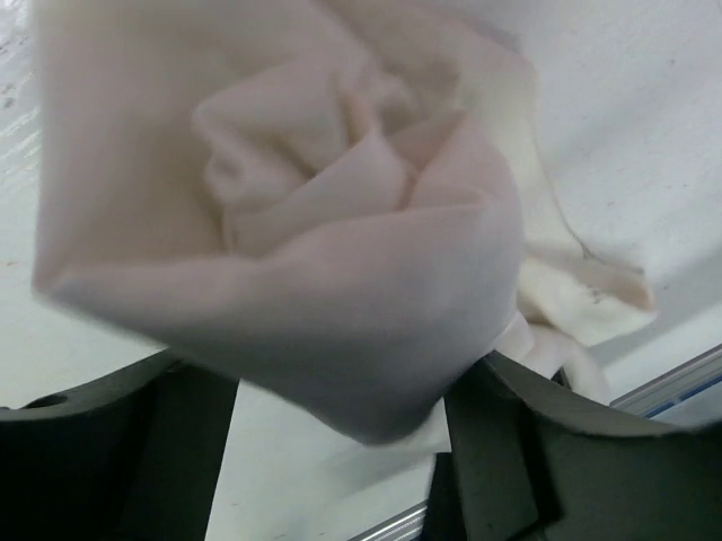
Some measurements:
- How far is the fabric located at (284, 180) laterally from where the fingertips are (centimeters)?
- 1.3cm left
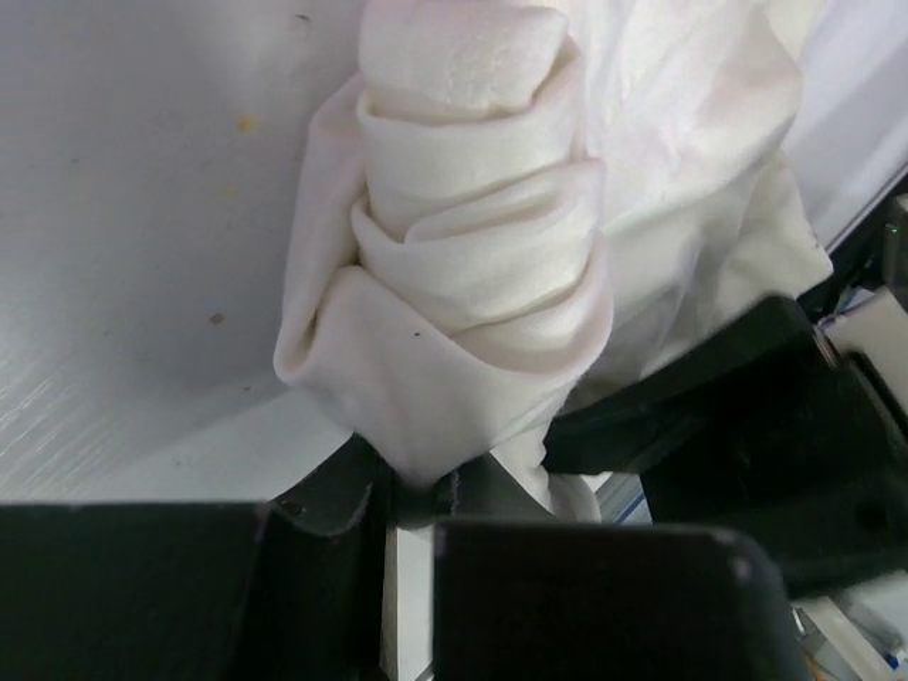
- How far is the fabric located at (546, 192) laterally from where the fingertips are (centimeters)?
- 2.4cm right
